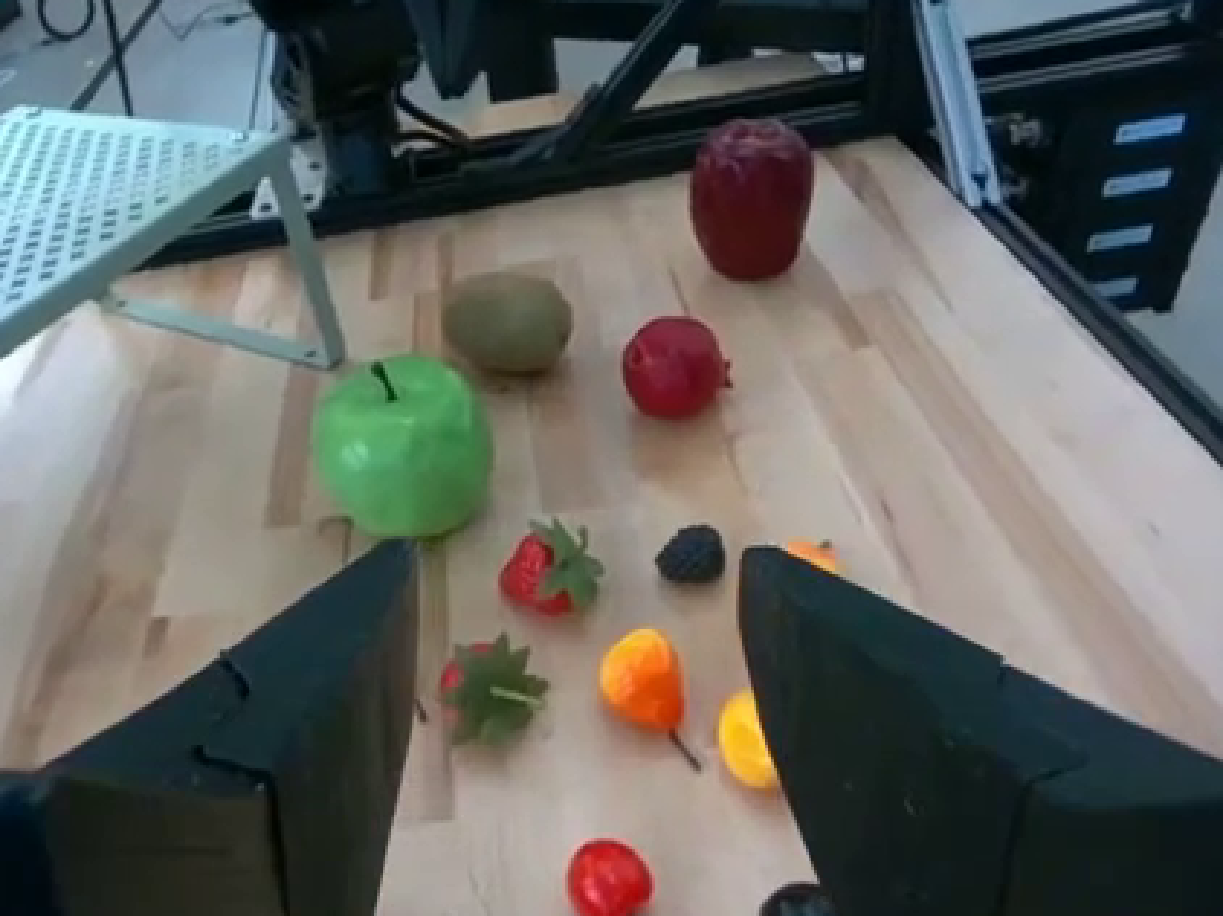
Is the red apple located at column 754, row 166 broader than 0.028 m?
yes
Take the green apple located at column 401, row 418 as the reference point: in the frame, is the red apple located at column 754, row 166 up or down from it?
up
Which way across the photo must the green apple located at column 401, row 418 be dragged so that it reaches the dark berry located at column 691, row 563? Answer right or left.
right
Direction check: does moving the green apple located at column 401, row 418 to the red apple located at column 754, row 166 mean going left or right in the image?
right
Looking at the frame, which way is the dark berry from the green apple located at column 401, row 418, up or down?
down
